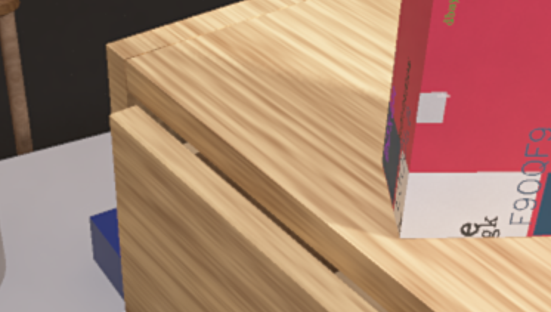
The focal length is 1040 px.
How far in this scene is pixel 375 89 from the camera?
1.232 feet

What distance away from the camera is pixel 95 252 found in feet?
1.740

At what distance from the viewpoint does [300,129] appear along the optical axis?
1.157 feet

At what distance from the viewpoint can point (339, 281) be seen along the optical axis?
1.027 ft

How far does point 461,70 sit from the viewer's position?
0.898 feet

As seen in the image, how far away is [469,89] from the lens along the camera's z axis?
10.91 inches

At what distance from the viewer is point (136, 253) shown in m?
0.410

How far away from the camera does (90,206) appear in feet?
1.888
